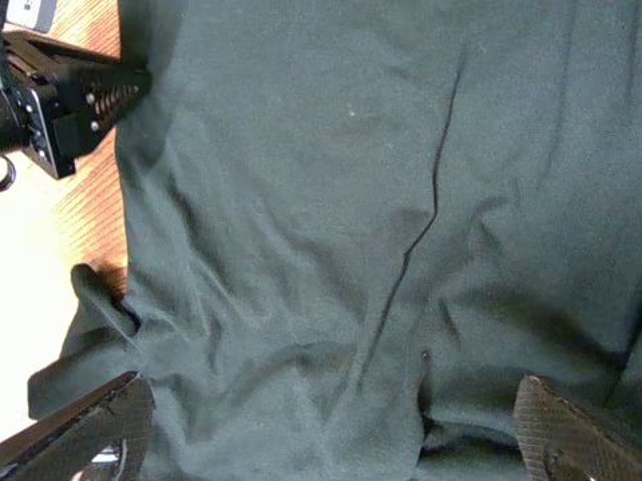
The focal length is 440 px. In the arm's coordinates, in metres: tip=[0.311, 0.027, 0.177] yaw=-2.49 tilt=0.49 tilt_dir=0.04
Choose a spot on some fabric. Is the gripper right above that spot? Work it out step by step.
Fabric: at (442, 181)
Going straight down, the gripper lands at: (459, 253)
Gap right in the picture ≈ -0.012 m
Gap up in the picture ≈ 0.043 m
Picture right, in the arm's axes = (cos(yaw), sin(yaw)) = (cos(-2.49), sin(-2.49)) = (-0.795, -0.606)
Picture up, in the arm's axes = (-sin(yaw), cos(yaw)) = (0.606, -0.795)
Move = gap right × picture right + gap up × picture up = -0.012 × (-0.795, -0.606) + 0.043 × (0.606, -0.795) = (0.036, -0.027) m
Target = tip + move = (0.311, 0.027) + (0.036, -0.027) = (0.347, 0.000) m
Length of the move = √(0.036² + (-0.027)²) = 0.045 m
Lined up (within 0.02 m)? 0.045 ≥ 0.02, so no
